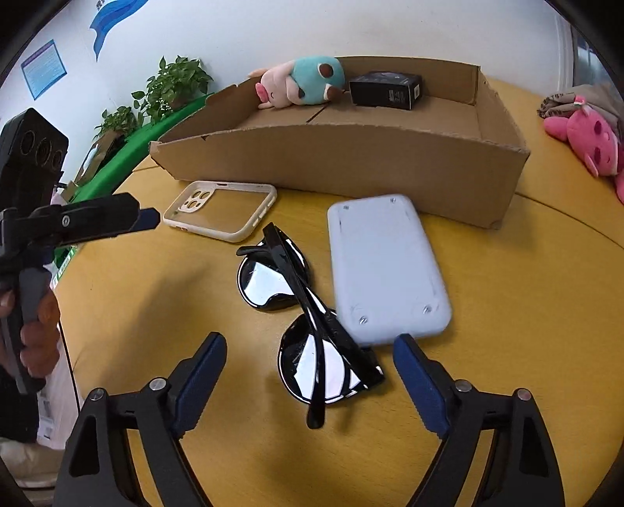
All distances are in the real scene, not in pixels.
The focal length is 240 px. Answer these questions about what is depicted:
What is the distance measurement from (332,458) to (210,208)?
0.26 m

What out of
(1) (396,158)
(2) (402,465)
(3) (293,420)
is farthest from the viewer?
(1) (396,158)

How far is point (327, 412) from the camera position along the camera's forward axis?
0.12m

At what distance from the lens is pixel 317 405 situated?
106 millimetres

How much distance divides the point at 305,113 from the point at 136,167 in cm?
51.9

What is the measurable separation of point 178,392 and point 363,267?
112 millimetres

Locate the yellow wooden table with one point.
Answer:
[527,273]

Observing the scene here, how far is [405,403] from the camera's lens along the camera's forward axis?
109 millimetres

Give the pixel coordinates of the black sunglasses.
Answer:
(304,316)

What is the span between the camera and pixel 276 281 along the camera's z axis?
0.16 metres

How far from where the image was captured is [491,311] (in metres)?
0.12

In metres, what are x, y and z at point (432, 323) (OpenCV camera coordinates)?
(0.063, 0.027, 0.108)

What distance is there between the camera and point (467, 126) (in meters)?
0.23

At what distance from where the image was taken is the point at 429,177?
13.8cm

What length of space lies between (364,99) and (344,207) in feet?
0.88

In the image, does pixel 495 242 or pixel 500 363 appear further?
pixel 495 242

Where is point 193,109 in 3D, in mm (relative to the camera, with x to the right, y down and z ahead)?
(-612, -846, 952)

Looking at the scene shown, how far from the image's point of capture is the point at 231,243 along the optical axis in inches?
8.32

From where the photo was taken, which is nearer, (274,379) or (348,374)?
(348,374)
